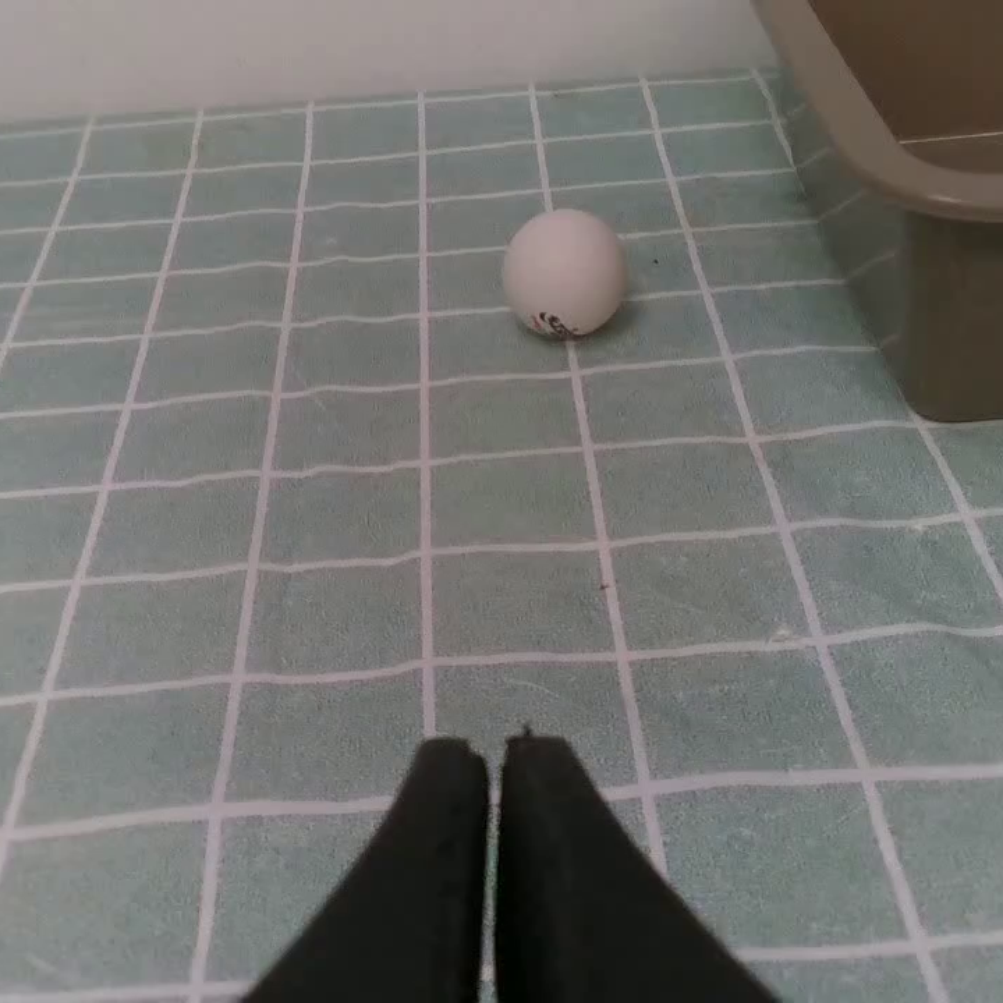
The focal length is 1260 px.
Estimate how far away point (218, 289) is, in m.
0.432
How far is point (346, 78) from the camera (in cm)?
54.1
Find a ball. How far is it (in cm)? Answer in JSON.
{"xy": [563, 273], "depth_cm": 38.5}
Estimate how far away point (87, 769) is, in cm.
27.8
